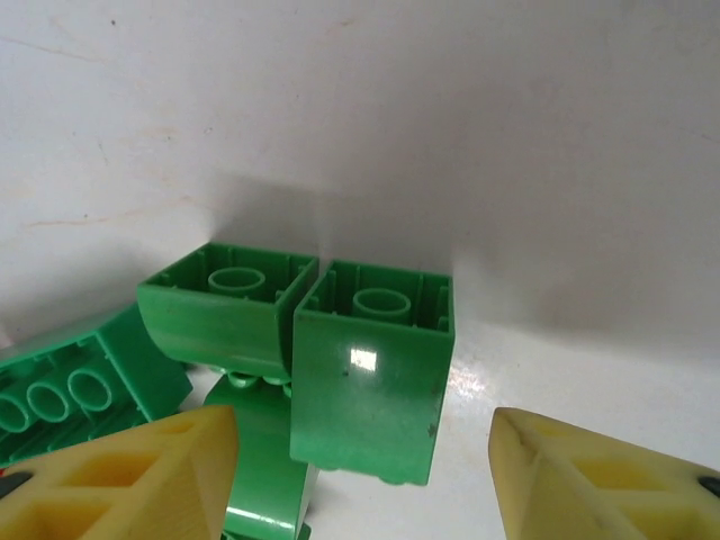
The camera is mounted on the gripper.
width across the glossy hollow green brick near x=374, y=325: 3.1 cm.
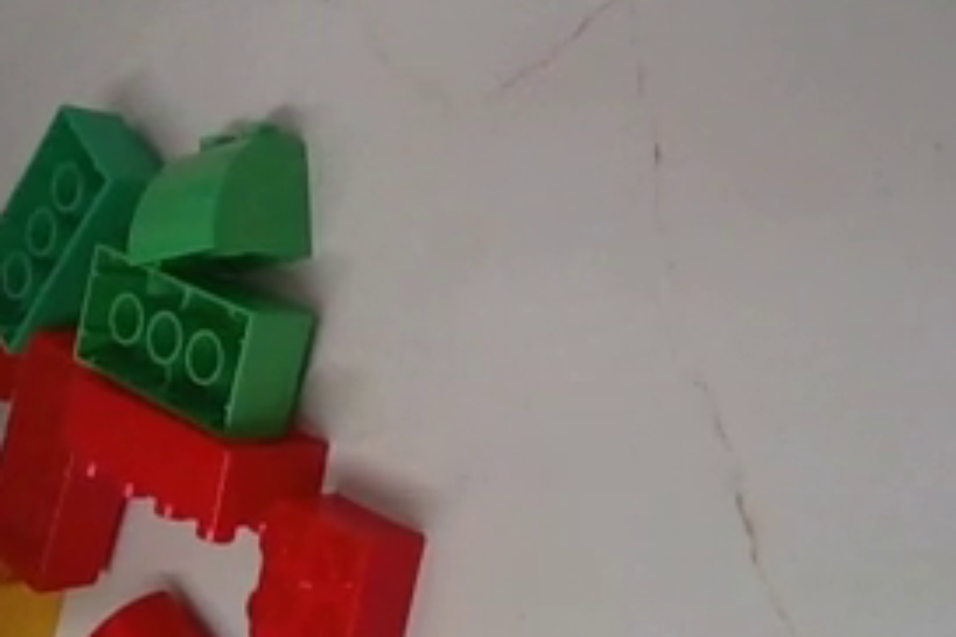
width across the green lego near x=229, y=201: 3.9 cm.
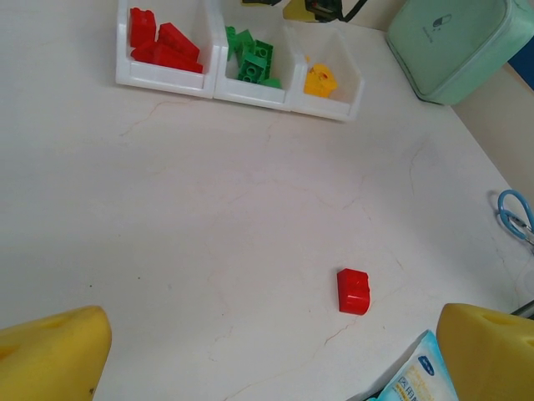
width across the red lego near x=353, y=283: 3.8 cm.
